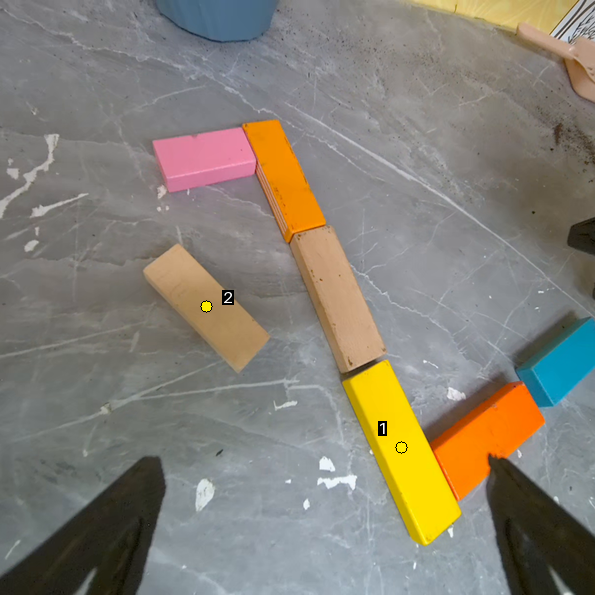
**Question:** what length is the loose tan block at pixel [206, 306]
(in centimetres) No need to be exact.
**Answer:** 8 centimetres

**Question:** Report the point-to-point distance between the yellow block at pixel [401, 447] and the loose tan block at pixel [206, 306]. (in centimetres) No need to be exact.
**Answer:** 13 centimetres

